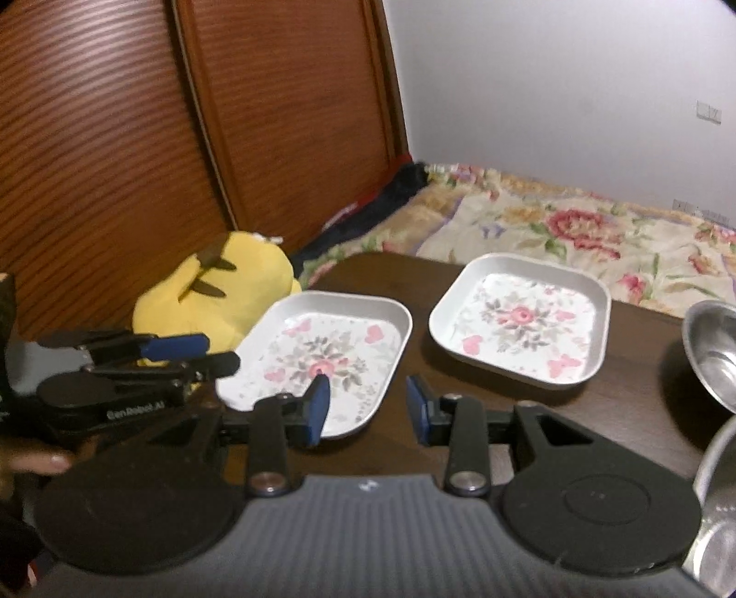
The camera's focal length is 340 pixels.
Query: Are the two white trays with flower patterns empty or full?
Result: Both are empty.
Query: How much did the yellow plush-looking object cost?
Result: Can't tell from the photo.
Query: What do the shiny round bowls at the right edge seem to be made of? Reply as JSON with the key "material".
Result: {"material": "metal"}
Query: Let me know how far beyond the point at (x=182, y=130) the point at (x=190, y=242) sits along the viewing direction.
Result: It's 10.0 cm deeper.
